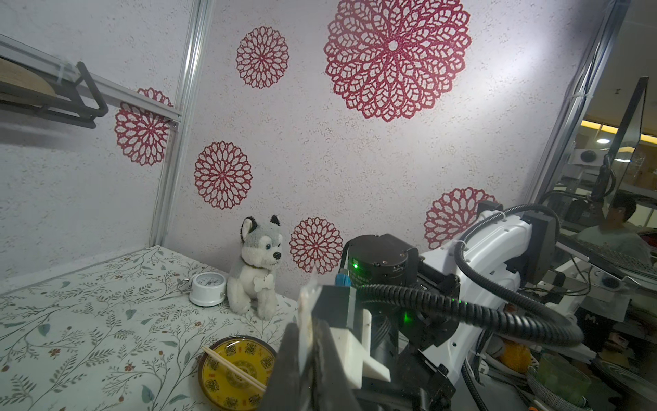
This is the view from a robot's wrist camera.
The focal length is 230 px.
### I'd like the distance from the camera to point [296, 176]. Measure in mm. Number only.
720

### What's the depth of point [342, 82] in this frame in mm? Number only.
666

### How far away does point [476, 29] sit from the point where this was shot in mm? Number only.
582

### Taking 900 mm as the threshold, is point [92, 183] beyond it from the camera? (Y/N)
N

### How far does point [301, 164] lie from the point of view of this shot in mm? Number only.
713

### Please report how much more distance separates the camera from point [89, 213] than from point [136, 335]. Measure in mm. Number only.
164

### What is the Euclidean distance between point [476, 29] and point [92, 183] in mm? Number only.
1026

